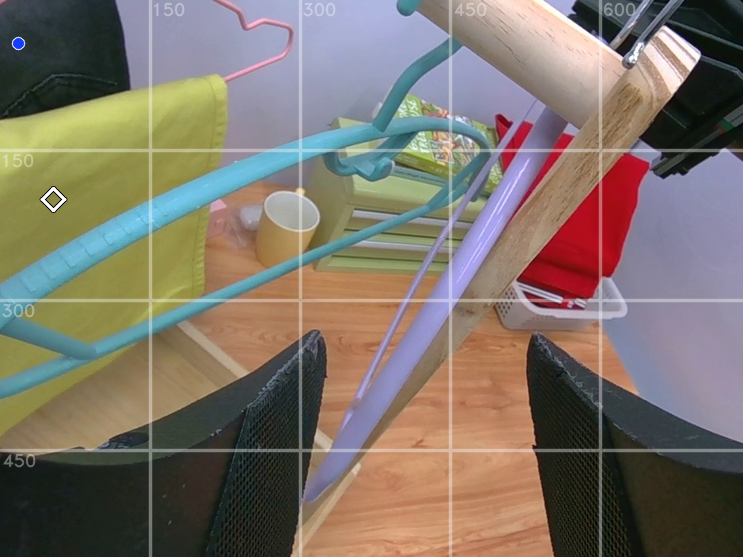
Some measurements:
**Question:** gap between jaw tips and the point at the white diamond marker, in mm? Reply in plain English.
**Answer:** Estimated at 298 millimetres.

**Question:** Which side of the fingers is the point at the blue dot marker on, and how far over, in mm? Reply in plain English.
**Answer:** I'd say 273 millimetres to the left.

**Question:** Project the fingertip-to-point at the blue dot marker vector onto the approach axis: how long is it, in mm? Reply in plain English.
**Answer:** 252 millimetres from the fingertips.

